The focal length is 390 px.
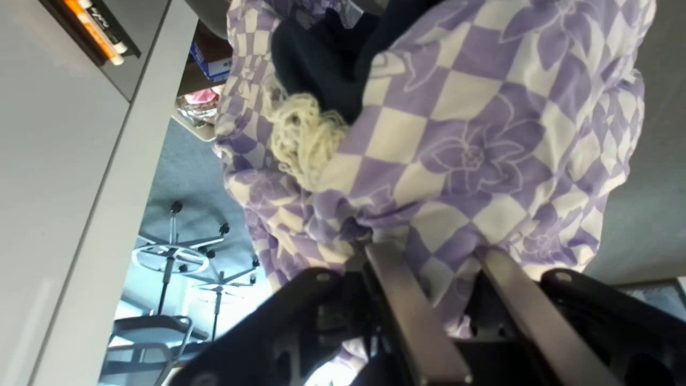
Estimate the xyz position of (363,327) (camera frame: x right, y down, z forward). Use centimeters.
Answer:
(0.6, 4.0, 12.0)

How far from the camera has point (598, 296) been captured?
0.367 ft

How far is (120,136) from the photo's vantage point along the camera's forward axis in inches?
29.35

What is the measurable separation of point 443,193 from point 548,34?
2.26 inches

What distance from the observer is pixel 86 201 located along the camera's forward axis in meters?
0.66

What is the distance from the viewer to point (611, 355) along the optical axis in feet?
0.34

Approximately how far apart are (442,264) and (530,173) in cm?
3.9

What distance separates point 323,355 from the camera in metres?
0.12

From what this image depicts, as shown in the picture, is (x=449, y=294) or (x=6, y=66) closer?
(x=449, y=294)

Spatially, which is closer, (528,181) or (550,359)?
(550,359)

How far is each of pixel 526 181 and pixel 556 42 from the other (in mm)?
43

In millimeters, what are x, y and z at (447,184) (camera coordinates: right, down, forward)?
(32, -3, 124)

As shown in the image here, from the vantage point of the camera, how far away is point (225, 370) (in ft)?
0.26

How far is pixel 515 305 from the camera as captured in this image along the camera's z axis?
0.326 ft

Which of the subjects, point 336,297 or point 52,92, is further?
point 52,92

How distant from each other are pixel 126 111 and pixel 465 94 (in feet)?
2.64

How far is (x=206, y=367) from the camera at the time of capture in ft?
0.26
